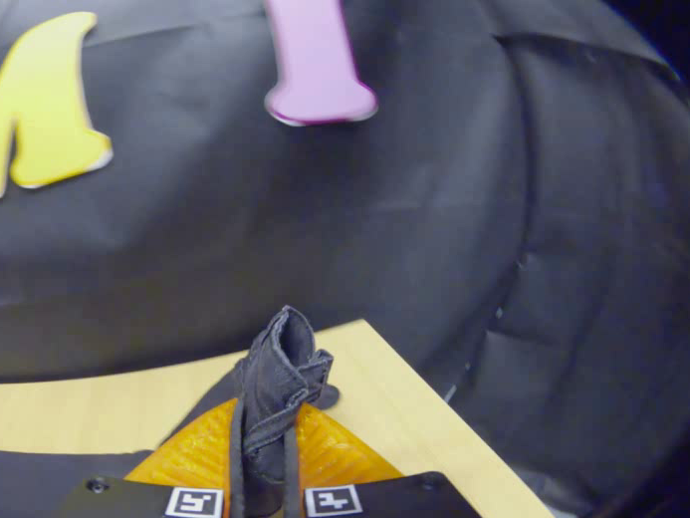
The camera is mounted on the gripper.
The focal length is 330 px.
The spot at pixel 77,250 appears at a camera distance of 30.8 centimeters.
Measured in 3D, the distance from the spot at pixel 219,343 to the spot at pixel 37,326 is 31.1 centimeters.
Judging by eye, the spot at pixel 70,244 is 30.1 centimeters from the camera.
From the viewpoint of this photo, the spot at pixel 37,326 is 30.9 centimeters away.
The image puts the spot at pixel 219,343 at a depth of 48.1 centimeters.
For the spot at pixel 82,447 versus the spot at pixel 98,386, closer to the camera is the spot at pixel 82,447.
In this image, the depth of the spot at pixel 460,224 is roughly 63.2 centimeters.
